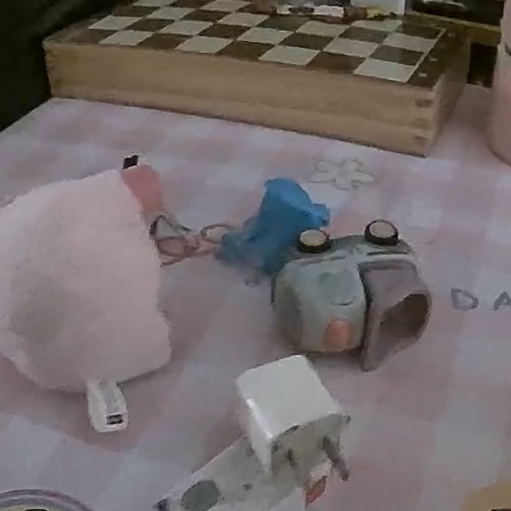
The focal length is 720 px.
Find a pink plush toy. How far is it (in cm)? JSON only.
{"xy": [69, 285], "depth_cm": 24.6}
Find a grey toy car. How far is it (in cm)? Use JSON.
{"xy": [346, 296], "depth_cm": 27.2}
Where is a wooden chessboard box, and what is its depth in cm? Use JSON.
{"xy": [251, 60], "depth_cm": 42.3}
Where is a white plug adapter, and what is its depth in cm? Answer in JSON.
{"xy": [290, 415], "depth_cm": 22.1}
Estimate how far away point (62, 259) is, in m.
0.245
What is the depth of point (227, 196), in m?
0.389
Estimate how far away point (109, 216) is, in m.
0.246
